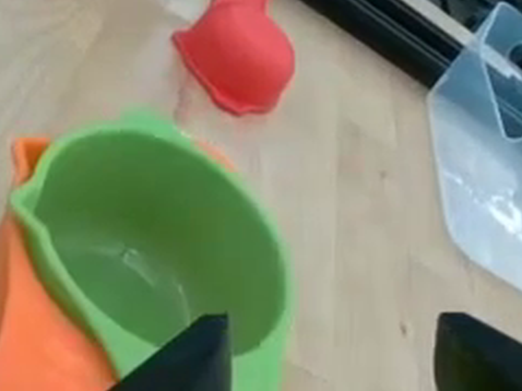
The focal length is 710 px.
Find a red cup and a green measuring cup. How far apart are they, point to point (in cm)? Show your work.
Red cup: pixel (234, 51), depth ~ 34.2 cm
Green measuring cup: pixel (153, 263), depth ~ 22.6 cm
Gap in the image plane ~ 9.7 cm
Depth gap = 34.2 - 22.6 = 11.6 cm
Total distance = sqrt(gap in the image plane**2 + depth gap**2) = sqrt(9.7**2 + 11.6**2) = 15.1 cm
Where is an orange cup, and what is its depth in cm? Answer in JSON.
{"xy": [25, 372], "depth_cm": 13.7}
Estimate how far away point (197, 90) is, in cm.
34.0
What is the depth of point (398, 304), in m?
0.33
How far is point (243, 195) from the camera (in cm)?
21.2
